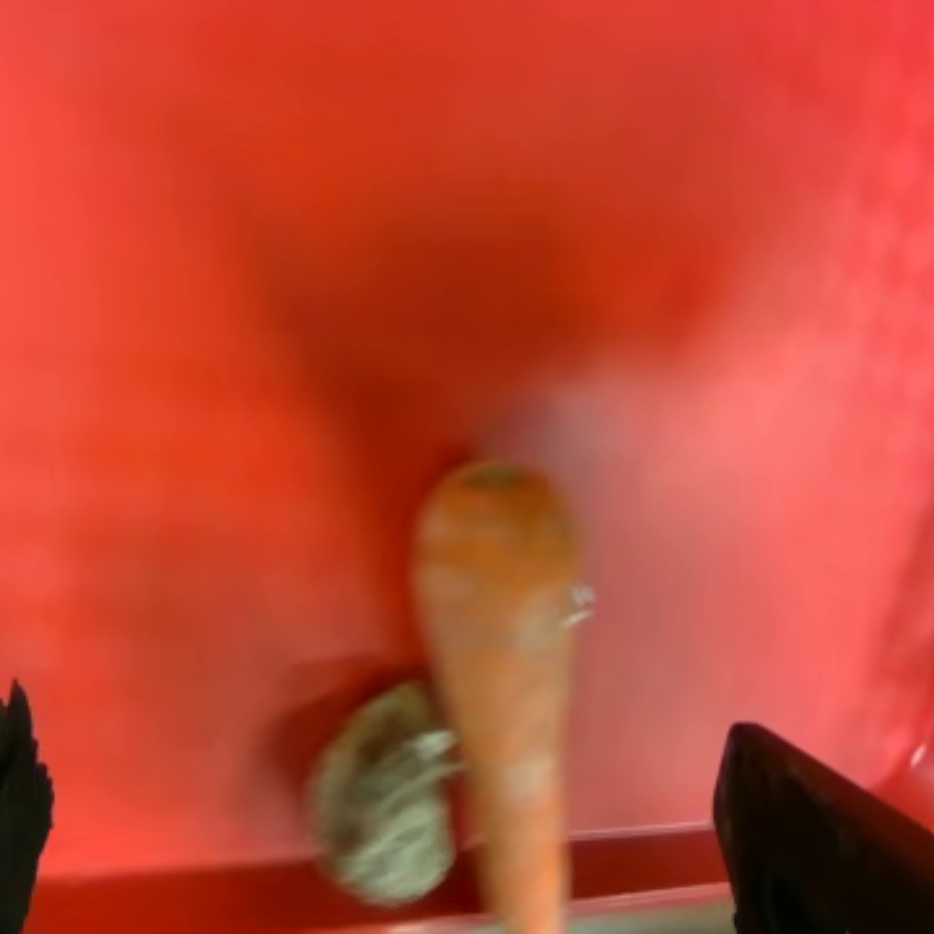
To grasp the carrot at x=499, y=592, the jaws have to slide right.
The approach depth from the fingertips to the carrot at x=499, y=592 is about seventy-four millimetres.
